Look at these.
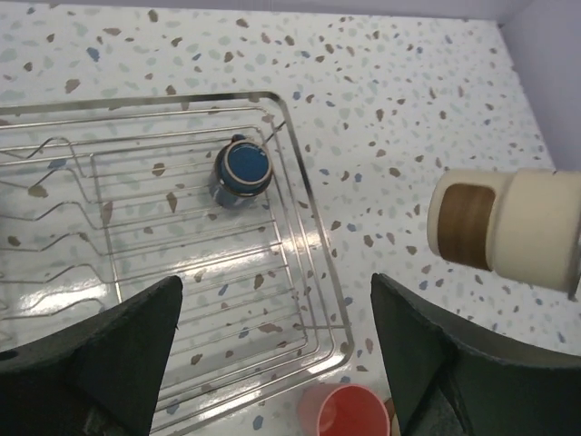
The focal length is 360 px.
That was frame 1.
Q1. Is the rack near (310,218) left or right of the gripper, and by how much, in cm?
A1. right 2.9 centimeters

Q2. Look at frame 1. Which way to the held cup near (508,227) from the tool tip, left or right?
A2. right

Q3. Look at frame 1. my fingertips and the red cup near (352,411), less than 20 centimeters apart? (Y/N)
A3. N

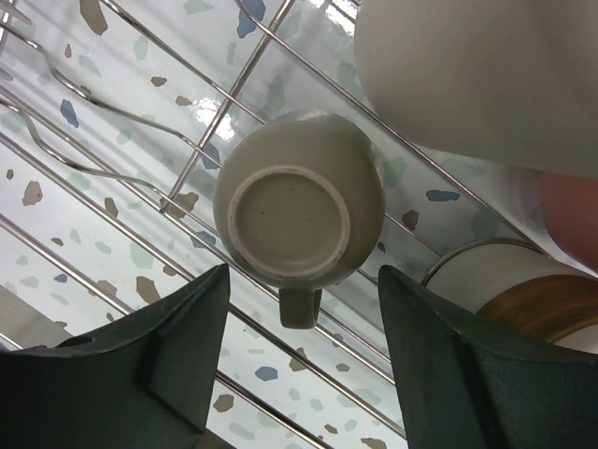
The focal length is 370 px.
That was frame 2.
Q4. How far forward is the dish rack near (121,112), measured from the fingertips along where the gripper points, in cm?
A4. 9.7 centimeters

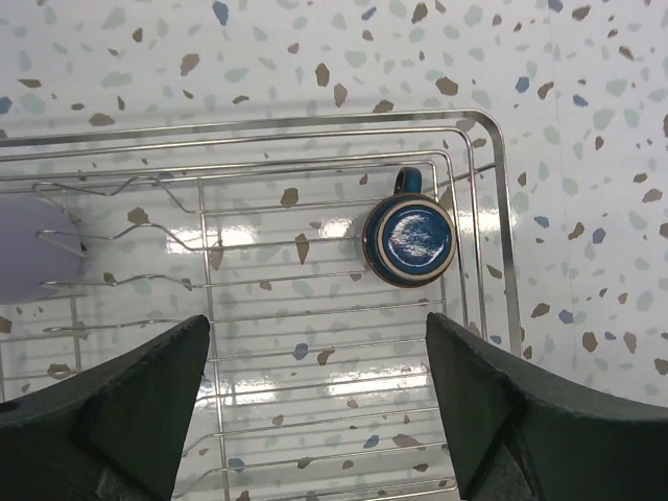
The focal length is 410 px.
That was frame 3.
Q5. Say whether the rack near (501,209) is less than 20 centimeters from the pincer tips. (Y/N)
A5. Y

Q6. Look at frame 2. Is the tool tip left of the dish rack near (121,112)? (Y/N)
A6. N

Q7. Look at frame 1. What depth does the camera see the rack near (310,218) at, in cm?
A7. 50.1 centimeters

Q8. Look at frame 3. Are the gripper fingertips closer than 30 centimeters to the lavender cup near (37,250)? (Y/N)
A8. Y

